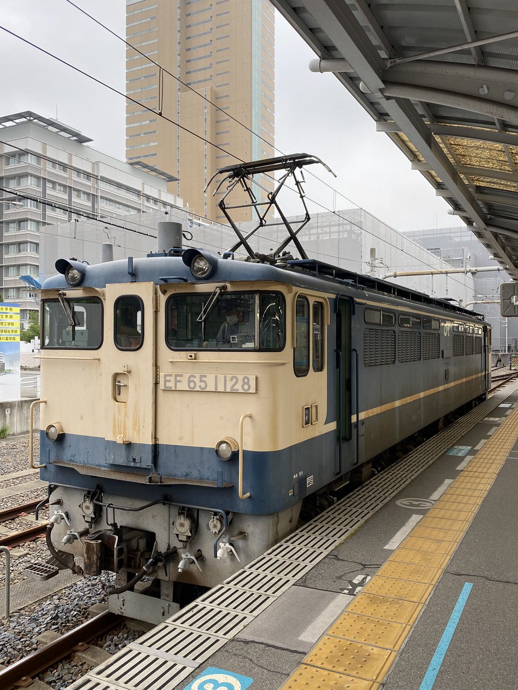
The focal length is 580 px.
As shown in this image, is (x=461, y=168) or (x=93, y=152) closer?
(x=461, y=168)

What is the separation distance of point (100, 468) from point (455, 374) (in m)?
11.1

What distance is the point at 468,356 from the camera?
16672mm

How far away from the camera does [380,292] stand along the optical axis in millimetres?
8953

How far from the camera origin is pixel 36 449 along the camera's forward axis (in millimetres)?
14688

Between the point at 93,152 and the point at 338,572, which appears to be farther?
the point at 93,152

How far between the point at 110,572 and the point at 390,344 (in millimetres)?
5195

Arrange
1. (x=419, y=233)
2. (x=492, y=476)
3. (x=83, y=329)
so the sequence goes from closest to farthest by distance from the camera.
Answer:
(x=83, y=329)
(x=492, y=476)
(x=419, y=233)

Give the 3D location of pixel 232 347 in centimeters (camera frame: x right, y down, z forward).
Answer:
(-25, 2, 554)

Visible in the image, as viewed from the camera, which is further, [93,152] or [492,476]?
[93,152]

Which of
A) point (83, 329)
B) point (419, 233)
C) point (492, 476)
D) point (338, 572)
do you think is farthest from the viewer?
point (419, 233)

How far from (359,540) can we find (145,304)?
3.27 metres

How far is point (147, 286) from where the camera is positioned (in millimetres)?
5812

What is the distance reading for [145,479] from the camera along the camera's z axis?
5625 mm

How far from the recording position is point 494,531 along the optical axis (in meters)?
6.41

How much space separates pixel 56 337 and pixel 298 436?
2882mm

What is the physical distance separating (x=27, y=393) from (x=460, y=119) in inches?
897

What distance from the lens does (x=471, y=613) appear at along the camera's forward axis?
4422 millimetres

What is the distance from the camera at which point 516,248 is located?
16797 mm

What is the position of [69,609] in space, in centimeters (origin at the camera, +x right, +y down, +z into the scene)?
(-215, 299, 656)

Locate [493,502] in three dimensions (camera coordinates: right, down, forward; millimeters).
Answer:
(3056, 2051, 7559)

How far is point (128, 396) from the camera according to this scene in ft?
19.2

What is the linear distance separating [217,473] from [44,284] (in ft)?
9.89
